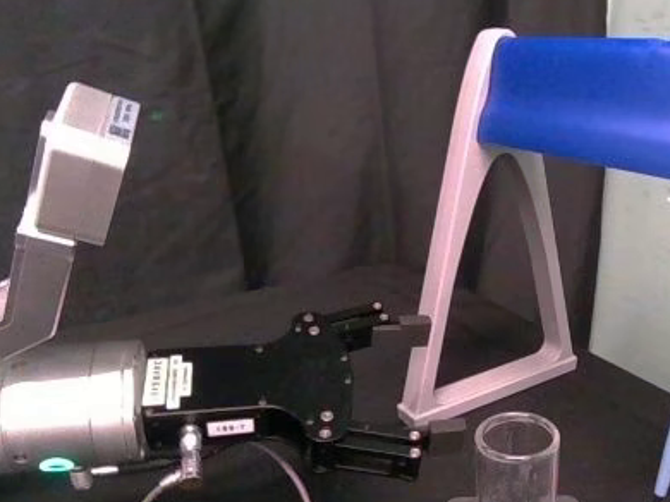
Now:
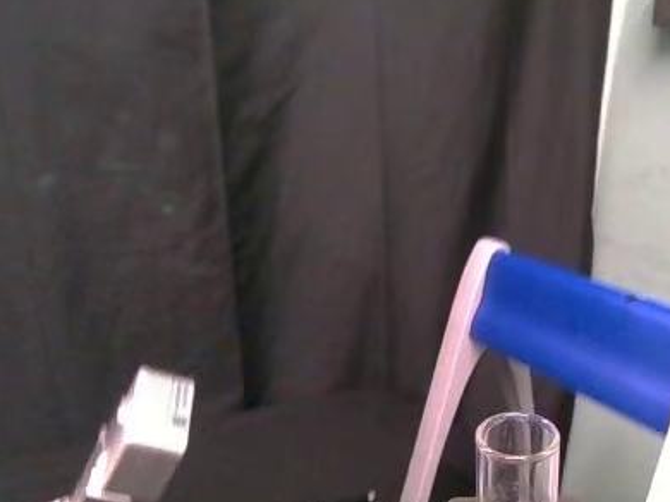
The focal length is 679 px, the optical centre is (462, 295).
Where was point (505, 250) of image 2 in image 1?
[511, 35]
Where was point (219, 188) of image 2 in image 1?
[194, 38]
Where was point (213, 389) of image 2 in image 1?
[212, 265]
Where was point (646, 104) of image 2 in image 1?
out of view
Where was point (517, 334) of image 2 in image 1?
[530, 120]
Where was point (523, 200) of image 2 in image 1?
hidden
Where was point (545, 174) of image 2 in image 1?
[552, 21]
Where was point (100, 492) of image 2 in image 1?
[34, 228]
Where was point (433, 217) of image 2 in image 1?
[433, 72]
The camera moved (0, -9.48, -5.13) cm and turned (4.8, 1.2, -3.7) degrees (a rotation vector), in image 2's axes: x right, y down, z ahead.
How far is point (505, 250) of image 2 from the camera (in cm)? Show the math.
Match in image 1: (511, 35)
Lens distortion: small
With the camera's turn undone = (511, 35) rotated by (-4.8, -1.2, 3.7) degrees = (510, 102)
Shift in y = 102 - 250 = -148 px
Pixels from centre = 102 - 295 = -193 px
Depth = (focal length × move down - pixels from centre × move ahead) / shift = (679 × (-9.48) - (-193) × (-5.13)) / (-148) = (-6436.92 - 990.09) / (-148) = -7427.01 / (-148) = 50.2 cm
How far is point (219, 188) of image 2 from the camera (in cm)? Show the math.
Match in image 1: (194, 38)
Lens distortion: small
With the camera's turn undone = (194, 38) rotated by (-4.8, -1.2, 3.7) degrees = (200, 83)
Shift in y = 83 - 188 = -105 px
Pixels from centre = 83 - 295 = -212 px
Depth = (focal length × move down - pixels from centre × move ahead) / shift = (679 × (-9.48) - (-212) × (-5.13)) / (-105) = (-6436.92 - 1087.56) / (-105) = -7524.48 / (-105) = 71.7 cm
